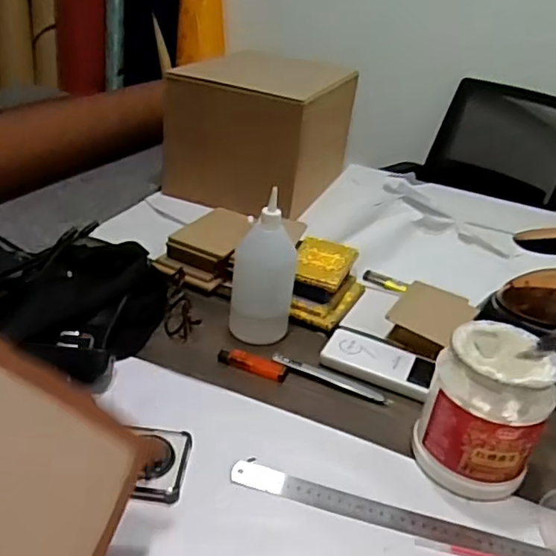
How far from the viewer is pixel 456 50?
1729 millimetres

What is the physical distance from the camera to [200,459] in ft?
1.891

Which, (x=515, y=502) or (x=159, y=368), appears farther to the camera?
(x=159, y=368)

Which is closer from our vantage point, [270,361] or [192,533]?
[192,533]

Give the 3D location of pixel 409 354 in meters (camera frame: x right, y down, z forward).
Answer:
(0.166, 0.097, 0.735)

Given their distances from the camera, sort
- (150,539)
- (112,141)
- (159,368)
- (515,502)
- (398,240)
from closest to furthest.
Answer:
(150,539) < (515,502) < (159,368) < (398,240) < (112,141)

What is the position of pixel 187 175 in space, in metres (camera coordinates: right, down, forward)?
(-0.167, -0.188, 1.070)

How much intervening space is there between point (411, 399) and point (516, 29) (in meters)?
1.439

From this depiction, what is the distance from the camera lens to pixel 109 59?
2087 millimetres

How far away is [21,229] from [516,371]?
755 mm

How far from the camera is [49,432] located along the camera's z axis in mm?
418

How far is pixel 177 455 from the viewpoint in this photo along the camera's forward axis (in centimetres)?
56.6

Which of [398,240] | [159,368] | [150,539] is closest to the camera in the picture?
[150,539]

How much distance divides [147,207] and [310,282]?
401 millimetres

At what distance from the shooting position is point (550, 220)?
112.8 centimetres

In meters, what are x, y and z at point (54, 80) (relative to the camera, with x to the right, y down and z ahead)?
(-0.868, -0.766, 2.261)

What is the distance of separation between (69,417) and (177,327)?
0.330m

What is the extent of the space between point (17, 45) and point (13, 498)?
2.227m

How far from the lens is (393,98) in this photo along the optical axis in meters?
1.816

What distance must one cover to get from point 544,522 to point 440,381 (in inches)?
6.53

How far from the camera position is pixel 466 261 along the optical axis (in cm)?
100.4

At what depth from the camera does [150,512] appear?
1.677 ft
